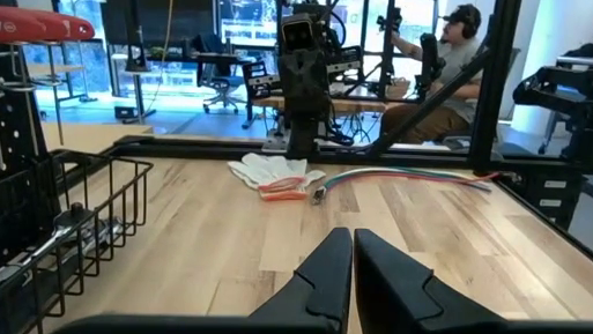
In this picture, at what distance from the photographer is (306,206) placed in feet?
1.794

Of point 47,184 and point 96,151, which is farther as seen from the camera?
point 96,151

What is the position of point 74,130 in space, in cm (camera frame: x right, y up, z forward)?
(-48.9, 8.1, 85.6)

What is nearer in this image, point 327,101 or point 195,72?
point 327,101

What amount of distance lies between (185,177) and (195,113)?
363.0 cm

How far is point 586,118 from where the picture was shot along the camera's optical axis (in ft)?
2.297

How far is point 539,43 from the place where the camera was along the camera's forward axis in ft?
11.728

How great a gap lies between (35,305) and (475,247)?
455 millimetres

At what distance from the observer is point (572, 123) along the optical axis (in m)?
0.739

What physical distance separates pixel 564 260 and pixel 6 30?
2.014ft

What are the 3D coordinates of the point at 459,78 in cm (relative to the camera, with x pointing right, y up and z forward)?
(30.2, 16.5, 68.1)

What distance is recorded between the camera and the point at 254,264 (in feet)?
1.343

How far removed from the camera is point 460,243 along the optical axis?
46.4 centimetres

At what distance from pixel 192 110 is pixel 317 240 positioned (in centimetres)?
405.5

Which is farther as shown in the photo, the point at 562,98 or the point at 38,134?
the point at 562,98

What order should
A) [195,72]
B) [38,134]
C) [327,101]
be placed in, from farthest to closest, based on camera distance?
[195,72], [327,101], [38,134]

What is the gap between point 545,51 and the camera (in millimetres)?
3531

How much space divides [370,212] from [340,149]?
0.241 m

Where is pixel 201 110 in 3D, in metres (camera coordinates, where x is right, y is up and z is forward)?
(-1.042, 0.623, 4.241)

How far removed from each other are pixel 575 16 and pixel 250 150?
155.37 inches

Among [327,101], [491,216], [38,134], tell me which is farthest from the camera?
[327,101]

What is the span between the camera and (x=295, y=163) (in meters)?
0.674

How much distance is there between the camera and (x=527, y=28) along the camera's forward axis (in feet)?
11.956
